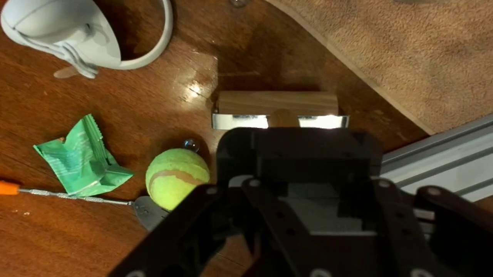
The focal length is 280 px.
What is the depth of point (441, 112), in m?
0.327
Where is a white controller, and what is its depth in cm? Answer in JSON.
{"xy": [72, 34], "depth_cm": 19.5}
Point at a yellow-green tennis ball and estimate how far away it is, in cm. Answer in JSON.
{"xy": [175, 177], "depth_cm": 26.3}
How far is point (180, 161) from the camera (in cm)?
27.0
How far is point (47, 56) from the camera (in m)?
0.271
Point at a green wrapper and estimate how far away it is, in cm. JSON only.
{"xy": [84, 159], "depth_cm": 26.7}
